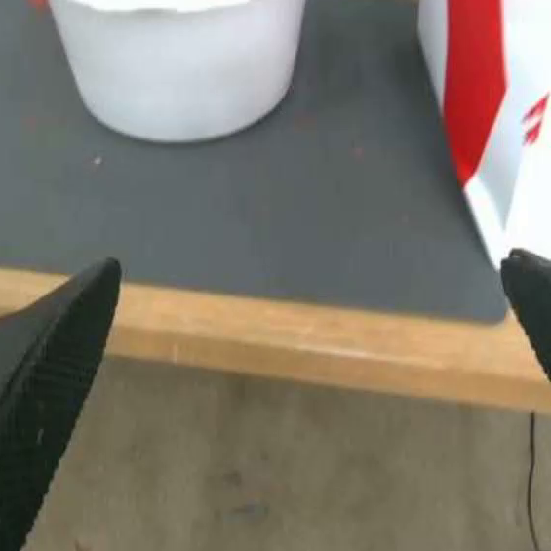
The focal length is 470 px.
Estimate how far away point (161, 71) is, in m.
0.33
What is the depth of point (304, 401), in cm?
116.7
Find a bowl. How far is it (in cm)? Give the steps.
Position in the image: (190, 59)
Edges: (53, 16), (301, 16)
Apparent span = 301 − 53 = 248 px
Actual span ≈ 18.0 cm
Distance = focal length × actual span ÷ apparent span = 470 × 18.0 ÷ 248 = 34.1 cm
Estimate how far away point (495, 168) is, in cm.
28.4
